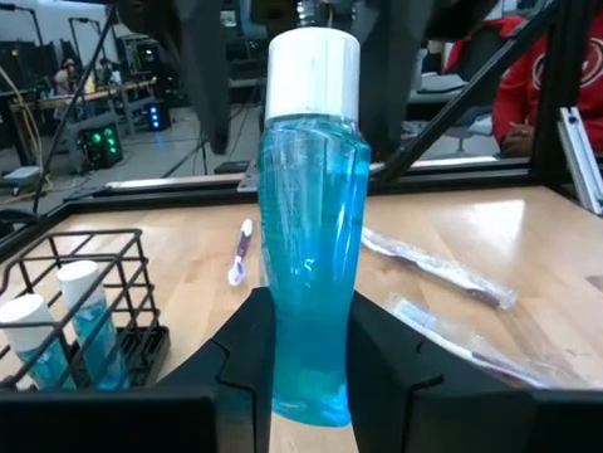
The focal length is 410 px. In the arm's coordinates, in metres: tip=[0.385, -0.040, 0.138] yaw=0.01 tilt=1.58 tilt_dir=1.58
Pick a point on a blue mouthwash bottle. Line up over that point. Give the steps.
Blue mouthwash bottle: at (307, 227)
Going straight down, the gripper lands at: (301, 301)
Gap right in the picture ≈ 0.002 m
Gap up in the picture ≈ -0.012 m (as if seen from straight overhead; perspective puts the point's pixel above the landing spot)
Picture right, in the arm's axes = (cos(yaw), sin(yaw)) = (cos(0.01), sin(0.01)) = (1.000, 0.010)
Picture up, in the arm's axes = (-sin(yaw), cos(yaw)) = (-0.010, 1.000)
Move = gap right · picture right + gap up · picture up = 0.002 · (1.000, 0.010) + (-0.012) · (-0.010, 1.000) = (0.002, -0.012) m
Goal = tip + move = (0.385, -0.040) + (0.002, -0.012) = (0.387, -0.052) m
Distance to move = √(0.002² + (-0.012)²) = 0.012 m
Lined up already (within 0.02 m)? 0.012 < 0.02, so yes
